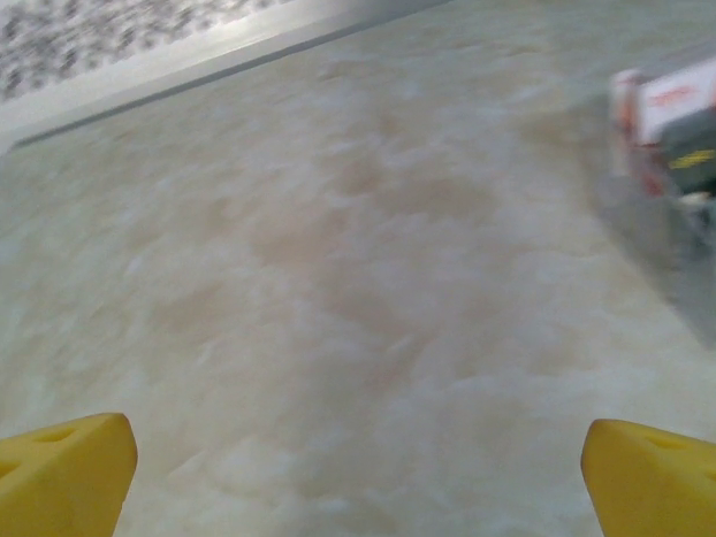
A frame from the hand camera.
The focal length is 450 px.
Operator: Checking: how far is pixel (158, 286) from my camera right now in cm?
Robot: The range from the camera to pixel (158, 286) is 31.2 centimeters.
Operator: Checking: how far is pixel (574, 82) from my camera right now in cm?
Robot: The range from the camera to pixel (574, 82) is 33.7 centimeters.
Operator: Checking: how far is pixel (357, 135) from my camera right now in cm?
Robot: The range from the camera to pixel (357, 135) is 35.7 centimeters.
